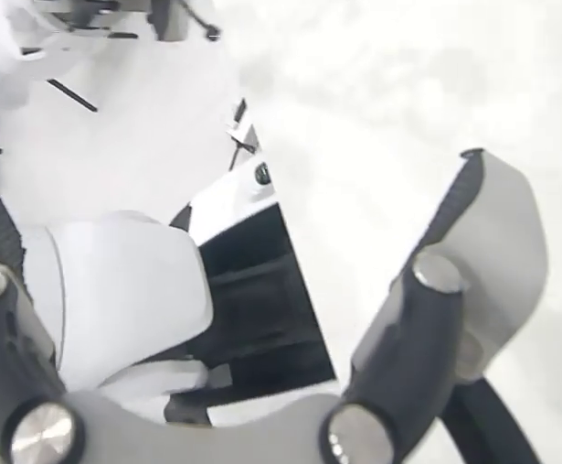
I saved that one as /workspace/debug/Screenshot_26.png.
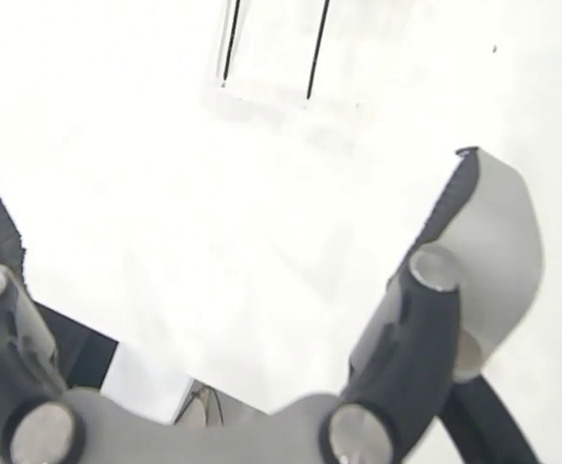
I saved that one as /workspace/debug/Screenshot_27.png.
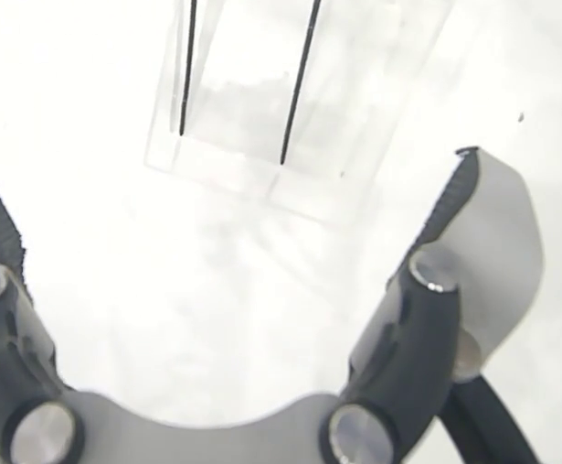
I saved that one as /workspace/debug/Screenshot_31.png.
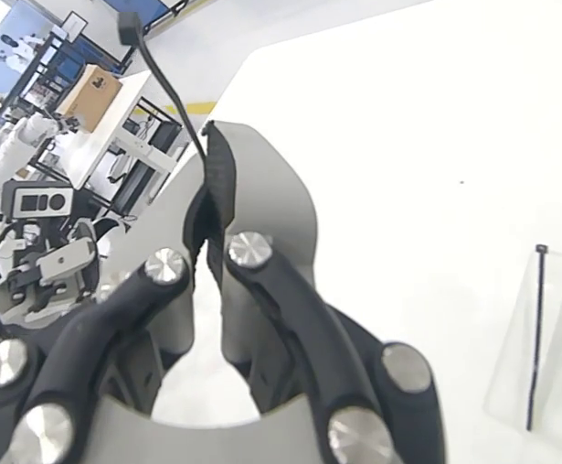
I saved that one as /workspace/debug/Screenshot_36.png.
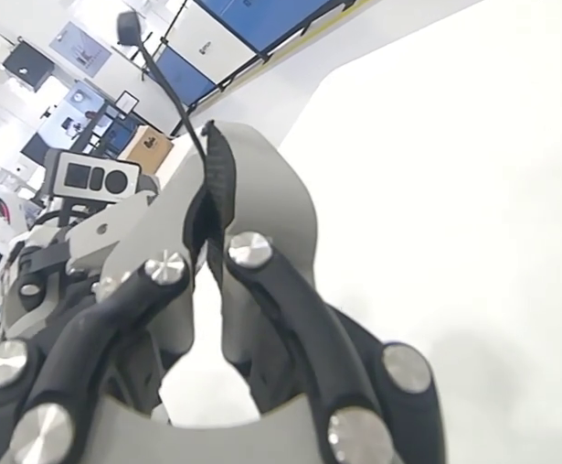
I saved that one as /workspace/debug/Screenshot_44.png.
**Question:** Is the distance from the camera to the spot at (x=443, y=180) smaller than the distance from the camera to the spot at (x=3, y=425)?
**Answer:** no

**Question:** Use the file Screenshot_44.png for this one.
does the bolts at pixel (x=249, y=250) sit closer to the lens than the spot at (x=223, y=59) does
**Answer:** yes

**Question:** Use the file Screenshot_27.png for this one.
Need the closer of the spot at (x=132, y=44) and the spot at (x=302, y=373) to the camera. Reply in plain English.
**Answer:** Comparing the spot at (x=132, y=44) with the spot at (x=302, y=373), the nearer to the camera is the spot at (x=132, y=44).

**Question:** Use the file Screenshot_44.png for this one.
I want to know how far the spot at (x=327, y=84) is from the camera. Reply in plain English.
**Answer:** The range from the camera to the spot at (x=327, y=84) is 68.3 centimeters.

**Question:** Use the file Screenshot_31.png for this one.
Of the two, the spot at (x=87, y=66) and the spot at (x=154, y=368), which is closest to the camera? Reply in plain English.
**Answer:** Looking at the spot at (x=87, y=66) and the spot at (x=154, y=368), the camera sits closer to the spot at (x=87, y=66).

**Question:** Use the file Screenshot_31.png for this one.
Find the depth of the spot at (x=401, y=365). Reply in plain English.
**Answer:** Relative to the camera, the spot at (x=401, y=365) sits at a depth of 7.7 centimeters.

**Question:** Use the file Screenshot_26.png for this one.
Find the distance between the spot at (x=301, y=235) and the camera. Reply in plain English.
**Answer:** In camera coordinates, the spot at (x=301, y=235) has a depth of 35.2 centimeters.

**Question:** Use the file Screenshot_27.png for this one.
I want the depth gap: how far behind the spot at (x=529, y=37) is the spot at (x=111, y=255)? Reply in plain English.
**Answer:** The spot at (x=111, y=255) is more remote from the camera than the spot at (x=529, y=37) by 8.6 centimeters.

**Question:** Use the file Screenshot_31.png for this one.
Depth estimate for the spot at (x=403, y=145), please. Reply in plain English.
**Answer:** The spot at (x=403, y=145) lies at roughly 19.4 centimeters from the camera.

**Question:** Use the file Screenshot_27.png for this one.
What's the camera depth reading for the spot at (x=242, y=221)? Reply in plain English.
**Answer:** Measured from the camera, the spot at (x=242, y=221) is 28.7 centimeters away.

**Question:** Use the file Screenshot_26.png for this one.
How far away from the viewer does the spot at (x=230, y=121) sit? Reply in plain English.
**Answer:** The spot at (x=230, y=121) has a depth from the camera of 146.4 centimeters.

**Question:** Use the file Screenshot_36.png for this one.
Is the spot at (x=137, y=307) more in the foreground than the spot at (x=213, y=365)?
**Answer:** yes

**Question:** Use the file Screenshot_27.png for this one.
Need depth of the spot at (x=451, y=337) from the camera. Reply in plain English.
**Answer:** The camera's distance to the spot at (x=451, y=337) comes out to 7.6 centimeters.

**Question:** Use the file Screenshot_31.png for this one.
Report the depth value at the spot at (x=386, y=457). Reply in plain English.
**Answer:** Along the camera's viewing axis, the spot at (x=386, y=457) is 6.5 centimeters out.

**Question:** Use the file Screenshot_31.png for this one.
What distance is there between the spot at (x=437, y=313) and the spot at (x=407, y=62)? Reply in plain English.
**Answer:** The segment joining the spot at (x=437, y=313) and the spot at (x=407, y=62) has a length of 13.1 centimeters.

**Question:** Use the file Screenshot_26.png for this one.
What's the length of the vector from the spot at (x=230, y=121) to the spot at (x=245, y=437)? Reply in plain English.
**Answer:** The spot at (x=230, y=121) and the spot at (x=245, y=437) are 147.4 centimeters apart.

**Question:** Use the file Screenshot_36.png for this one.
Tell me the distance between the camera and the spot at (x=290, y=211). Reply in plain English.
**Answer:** The camera is separated from the spot at (x=290, y=211) by 10.4 centimeters.

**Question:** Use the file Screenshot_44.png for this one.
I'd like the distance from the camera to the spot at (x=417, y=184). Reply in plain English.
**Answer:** The camera is separated from the spot at (x=417, y=184) by 39.1 centimeters.

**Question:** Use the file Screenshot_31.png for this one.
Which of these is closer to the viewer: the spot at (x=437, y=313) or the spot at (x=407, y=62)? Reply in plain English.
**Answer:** In the comparison between the spot at (x=437, y=313) and the spot at (x=407, y=62), the closer to the camera is the spot at (x=437, y=313).

